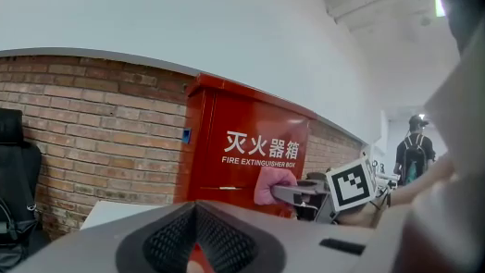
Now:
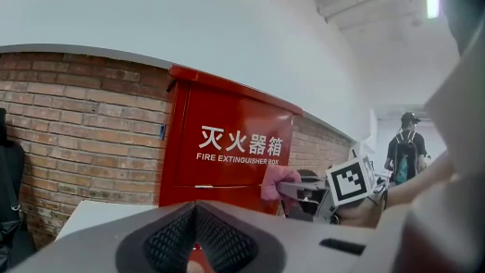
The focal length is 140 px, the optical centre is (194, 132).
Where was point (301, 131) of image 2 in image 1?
[313, 134]
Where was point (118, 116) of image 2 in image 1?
[136, 119]
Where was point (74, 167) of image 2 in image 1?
[91, 169]
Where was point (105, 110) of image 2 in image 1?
[123, 113]
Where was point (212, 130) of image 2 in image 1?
[236, 134]
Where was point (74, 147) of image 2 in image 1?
[91, 149]
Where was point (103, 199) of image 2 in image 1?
[119, 200]
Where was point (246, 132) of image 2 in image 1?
[266, 137]
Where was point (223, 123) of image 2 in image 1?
[245, 128]
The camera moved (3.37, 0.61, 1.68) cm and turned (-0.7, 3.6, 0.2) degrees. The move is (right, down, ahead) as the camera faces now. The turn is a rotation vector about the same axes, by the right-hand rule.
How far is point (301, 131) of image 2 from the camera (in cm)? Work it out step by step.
Same point in image 1: (313, 134)
Lens distortion: too large to triangulate
Depth by eye ≈ 110.7 cm
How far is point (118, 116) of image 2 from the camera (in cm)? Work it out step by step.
Same point in image 1: (136, 119)
Lens distortion: too large to triangulate
Depth by eye ≈ 60.5 cm
